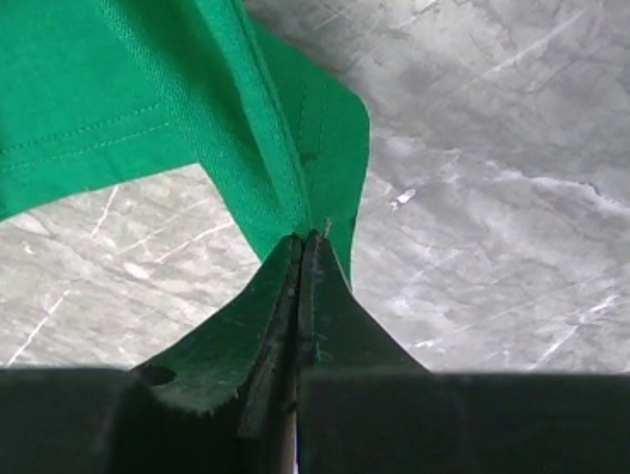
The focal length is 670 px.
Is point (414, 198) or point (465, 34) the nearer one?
point (465, 34)
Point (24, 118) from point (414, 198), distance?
4.6 inches
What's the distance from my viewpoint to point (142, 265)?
9.1 inches
